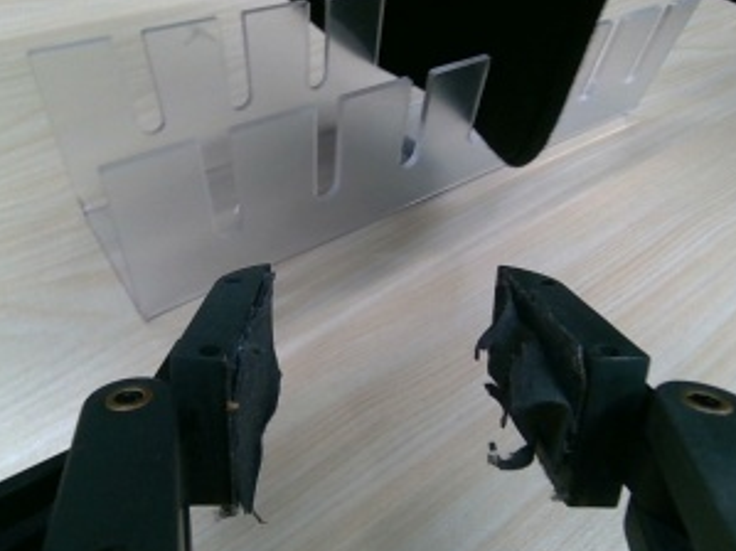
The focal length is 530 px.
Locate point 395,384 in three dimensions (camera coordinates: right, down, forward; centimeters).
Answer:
(0.9, 3.8, 18.4)

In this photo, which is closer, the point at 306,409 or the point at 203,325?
the point at 203,325

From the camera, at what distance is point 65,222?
0.689 ft

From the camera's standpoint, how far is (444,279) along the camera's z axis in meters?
0.22

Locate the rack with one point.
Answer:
(225, 173)

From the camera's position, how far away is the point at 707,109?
0.35m

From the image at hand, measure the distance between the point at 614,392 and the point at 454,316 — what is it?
0.436 ft

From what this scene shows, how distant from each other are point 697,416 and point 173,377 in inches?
2.64

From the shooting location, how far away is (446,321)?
0.21 m

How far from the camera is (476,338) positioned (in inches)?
7.98

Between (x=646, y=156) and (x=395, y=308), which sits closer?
(x=395, y=308)

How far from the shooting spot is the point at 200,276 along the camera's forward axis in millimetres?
183

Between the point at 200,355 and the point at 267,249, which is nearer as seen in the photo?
the point at 200,355

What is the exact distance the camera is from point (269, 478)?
0.16 m

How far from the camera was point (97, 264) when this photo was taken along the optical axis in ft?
0.65

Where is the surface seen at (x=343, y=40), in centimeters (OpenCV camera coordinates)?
(-1.1, -10.2, 23.2)

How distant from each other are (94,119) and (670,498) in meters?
0.20

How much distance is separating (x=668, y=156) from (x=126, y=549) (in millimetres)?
337
